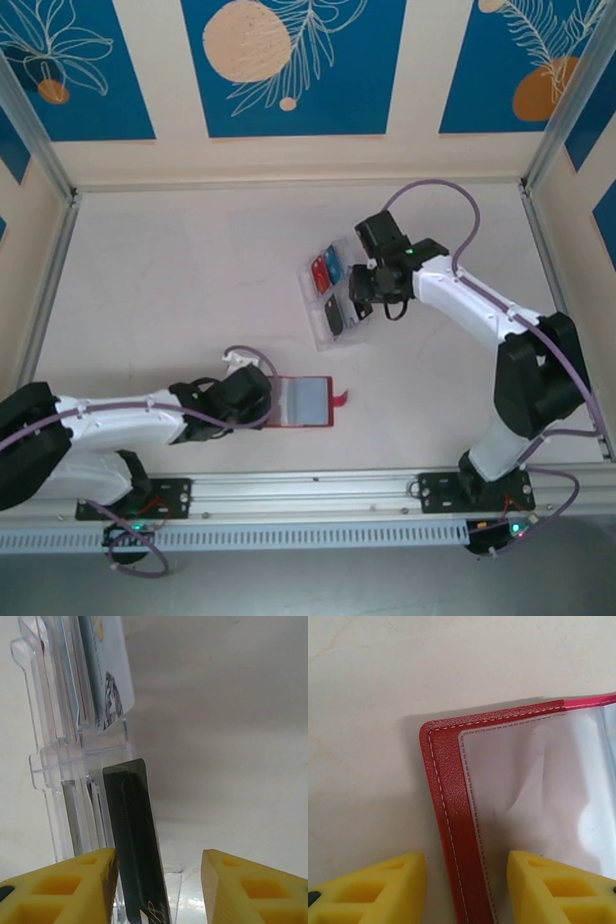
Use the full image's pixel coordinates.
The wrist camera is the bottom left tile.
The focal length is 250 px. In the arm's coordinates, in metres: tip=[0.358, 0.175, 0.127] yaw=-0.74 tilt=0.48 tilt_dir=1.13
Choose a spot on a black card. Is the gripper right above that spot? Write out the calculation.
Black card: pixel (134, 828)
Where the gripper would land: (162, 853)
Offset right in the image: about -0.012 m
Offset up in the image: about 0.009 m
Image right, in the arm's axes = (cos(yaw), sin(yaw)) = (cos(-0.74), sin(-0.74)) = (0.738, -0.674)
Image up, in the arm's axes = (-sin(yaw), cos(yaw)) = (0.674, 0.738)
Move = offset right * image right + offset up * image up = -0.012 * (0.738, -0.674) + 0.009 * (0.674, 0.738) = (-0.003, 0.015) m
New position = tip + move = (0.358, 0.175) + (-0.003, 0.015) = (0.355, 0.190) m
Length of the move = sqrt((-0.003)^2 + 0.015^2) = 0.015 m
Lined up (within 0.02 m)? 0.015 < 0.02, so yes
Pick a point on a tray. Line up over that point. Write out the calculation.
Tray: pixel (49, 770)
Where the gripper would land: (162, 853)
Offset right in the image: about -0.112 m
Offset up in the image: about 0.033 m
Image right, in the arm's axes = (cos(yaw), sin(yaw)) = (cos(-0.74), sin(-0.74)) = (0.738, -0.674)
Image up, in the arm's axes = (-sin(yaw), cos(yaw)) = (0.674, 0.738)
Move = offset right * image right + offset up * image up = -0.112 * (0.738, -0.674) + 0.033 * (0.674, 0.738) = (-0.060, 0.100) m
New position = tip + move = (0.358, 0.175) + (-0.060, 0.100) = (0.298, 0.275) m
Length of the move = sqrt((-0.060)^2 + 0.100^2) = 0.117 m
Already lined up (within 0.02 m)? 0.117 >= 0.02, so no
